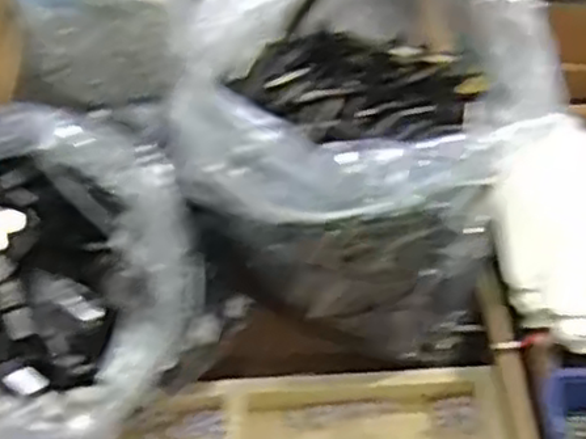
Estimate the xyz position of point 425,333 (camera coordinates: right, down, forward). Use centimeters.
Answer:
(8.1, 7.0, 54.6)

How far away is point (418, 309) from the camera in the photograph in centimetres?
54.0

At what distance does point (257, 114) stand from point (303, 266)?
0.104 metres

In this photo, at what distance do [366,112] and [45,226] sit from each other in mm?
223

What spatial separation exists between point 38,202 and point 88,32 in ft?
0.454

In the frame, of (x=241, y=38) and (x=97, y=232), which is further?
(x=97, y=232)

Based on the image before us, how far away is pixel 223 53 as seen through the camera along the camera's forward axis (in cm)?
51.2

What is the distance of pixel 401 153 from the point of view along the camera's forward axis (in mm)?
478

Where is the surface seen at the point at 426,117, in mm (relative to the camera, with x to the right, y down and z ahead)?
(84, -64, 562)

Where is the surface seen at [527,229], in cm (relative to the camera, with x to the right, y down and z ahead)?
(14.8, 0.7, 55.8)

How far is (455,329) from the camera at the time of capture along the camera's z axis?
1.823 feet

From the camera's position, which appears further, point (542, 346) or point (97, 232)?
point (97, 232)

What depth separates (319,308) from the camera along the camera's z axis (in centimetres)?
54.2

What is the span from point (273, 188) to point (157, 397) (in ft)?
0.515

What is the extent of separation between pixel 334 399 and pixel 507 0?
0.856 ft

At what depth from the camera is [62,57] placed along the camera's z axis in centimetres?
66.2

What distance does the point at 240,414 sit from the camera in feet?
1.787

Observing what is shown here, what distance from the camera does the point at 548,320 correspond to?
535 millimetres

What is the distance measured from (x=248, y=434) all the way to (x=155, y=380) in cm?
6.5

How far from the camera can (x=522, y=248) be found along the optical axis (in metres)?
0.557
